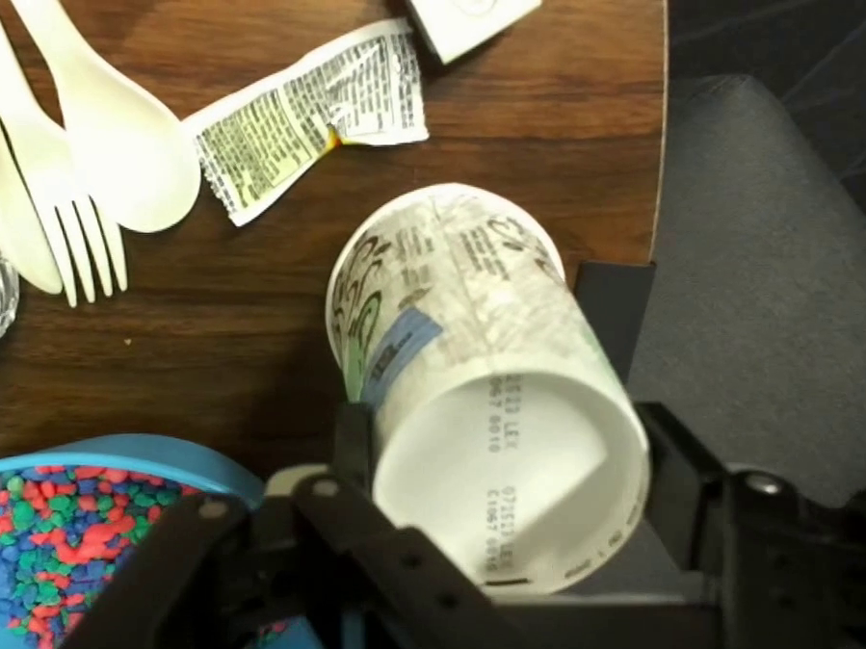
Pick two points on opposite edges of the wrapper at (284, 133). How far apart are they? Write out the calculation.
Real size ≈ 7.9 cm
Edges: (203, 172), (419, 71)
Size in the image = sqrt((419 - 203)^2 + (172 - 71)^2) = 238 px
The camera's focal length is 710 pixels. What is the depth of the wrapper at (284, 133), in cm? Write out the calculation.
Distance = focal length * real size / size in the image = 710 * 7.9 / 238 = 23.6 cm
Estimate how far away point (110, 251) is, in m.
0.246
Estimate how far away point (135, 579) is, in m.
0.097
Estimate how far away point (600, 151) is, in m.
0.243
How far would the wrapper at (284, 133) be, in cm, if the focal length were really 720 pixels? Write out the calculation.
Distance = focal length * real size / size in the image = 720 * 7.9 / 238 = 23.9 cm
